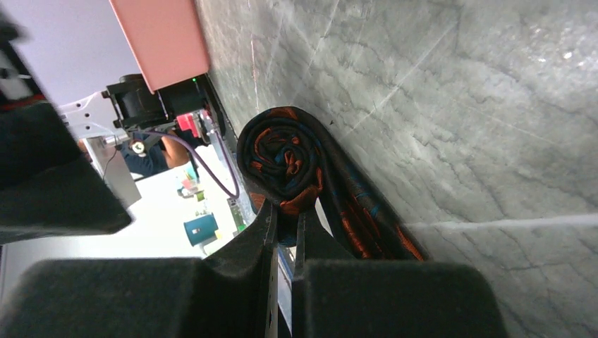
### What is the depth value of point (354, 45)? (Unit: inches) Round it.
4

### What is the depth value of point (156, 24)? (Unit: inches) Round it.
14

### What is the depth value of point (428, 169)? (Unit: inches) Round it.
3

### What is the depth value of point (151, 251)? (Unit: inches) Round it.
113

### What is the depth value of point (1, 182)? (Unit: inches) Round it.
7

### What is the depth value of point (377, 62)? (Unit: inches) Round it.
3

